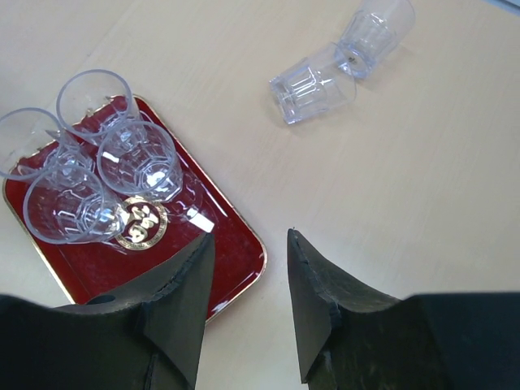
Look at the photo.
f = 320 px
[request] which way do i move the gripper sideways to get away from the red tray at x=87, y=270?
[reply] right
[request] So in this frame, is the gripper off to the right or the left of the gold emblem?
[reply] right
